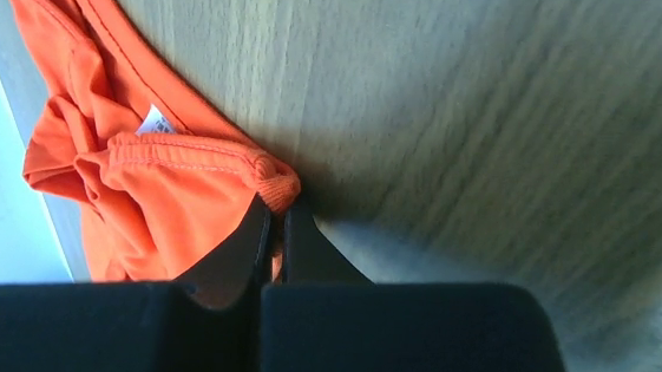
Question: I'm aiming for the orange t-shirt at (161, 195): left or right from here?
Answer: Left.

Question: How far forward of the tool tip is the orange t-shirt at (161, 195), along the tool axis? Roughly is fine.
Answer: 1 inch.

